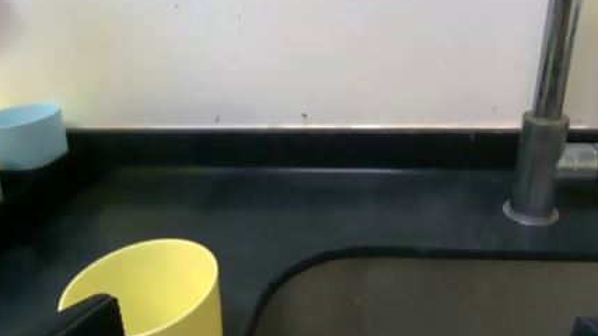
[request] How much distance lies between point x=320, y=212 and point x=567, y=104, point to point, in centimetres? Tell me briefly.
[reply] The 3D distance between point x=320, y=212 and point x=567, y=104 comes to 25.9 centimetres.
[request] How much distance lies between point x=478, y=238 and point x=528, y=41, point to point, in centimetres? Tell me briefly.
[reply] The 3D distance between point x=478, y=238 and point x=528, y=41 comes to 19.1 centimetres.
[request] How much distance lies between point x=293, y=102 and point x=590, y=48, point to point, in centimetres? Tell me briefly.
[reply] The 3D distance between point x=293, y=102 and point x=590, y=48 comes to 28.2 centimetres.
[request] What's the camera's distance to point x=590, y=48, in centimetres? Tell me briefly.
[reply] Measured from the camera, point x=590, y=48 is 38.9 centimetres away.
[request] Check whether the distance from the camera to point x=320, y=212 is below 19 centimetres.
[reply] no
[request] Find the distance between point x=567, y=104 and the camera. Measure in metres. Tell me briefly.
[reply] The camera is separated from point x=567, y=104 by 0.414 metres.
